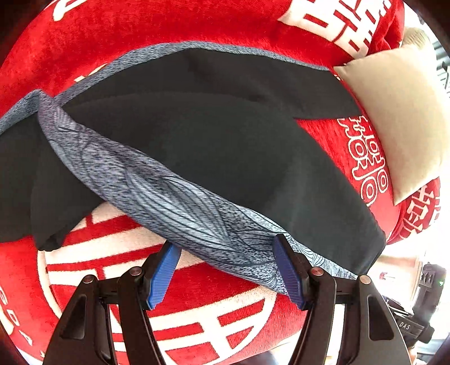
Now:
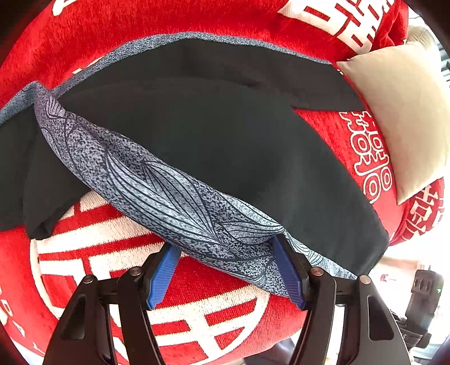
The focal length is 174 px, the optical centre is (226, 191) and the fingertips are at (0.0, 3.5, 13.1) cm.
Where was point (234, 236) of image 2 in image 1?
[247, 243]
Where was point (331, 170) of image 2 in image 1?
[331, 178]
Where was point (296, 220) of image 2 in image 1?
[299, 225]
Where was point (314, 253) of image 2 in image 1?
[317, 255]
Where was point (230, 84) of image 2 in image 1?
[235, 97]
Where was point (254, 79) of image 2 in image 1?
[257, 90]
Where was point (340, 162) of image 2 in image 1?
[339, 169]
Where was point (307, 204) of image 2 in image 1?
[309, 210]
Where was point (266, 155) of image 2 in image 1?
[271, 166]
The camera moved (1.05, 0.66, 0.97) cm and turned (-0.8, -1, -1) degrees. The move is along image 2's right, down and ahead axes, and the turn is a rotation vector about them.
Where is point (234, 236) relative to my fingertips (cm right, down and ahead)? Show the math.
Match in image 1: (247, 243)
Lens distortion: small
Without the rotation = (247, 243) rotated by (0.8, 1, 1) degrees = (249, 241)
Parallax in x = 249 - 234 = 15 px
Pixels from centre = 249 - 226 = 23 px
Depth = (focal length · move right - pixels from centre · move ahead) / parallax = (174 · 1.05 - 23 · 0.97) / 15 = (182.7 - 22.31) / 15 = 160.39 / 15 = 10.7 cm
Right of the camera = (x - centre x) · depth / focal length = (234 - 226) · 10.7 / 174 = 0.5 cm
Down from the camera = (y - centre y) · depth / focal length = (236 - 191) · 10.7 / 174 = 2.8 cm
Offset = (right, down, depth) - fingertips = (0.5, 2.8, 10.7) - (0.0, 3.5, 13.1) = (0.5, -0.7, -2.4) cm
Is that point where the fingertips would close? maybe
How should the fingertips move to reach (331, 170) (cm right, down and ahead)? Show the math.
Match in image 1: (331, 178)
Lens distortion: too large to triangulate
Depth ≈ 16.4 cm
Right of the camera ≈ 11.5 cm
Down from the camera ≈ -2.2 cm
Offset = (right, down, depth) - fingertips = (11.5, -2.2, 16.4) - (0.0, 3.5, 13.1) = (11.5, -5.7, 3.3) cm
Is that point where the fingertips would close? no
